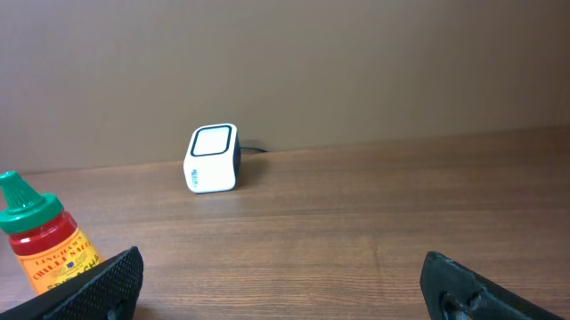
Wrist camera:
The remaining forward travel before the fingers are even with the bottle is 10.8 centimetres.
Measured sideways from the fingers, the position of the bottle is 18.5 centimetres to the left.
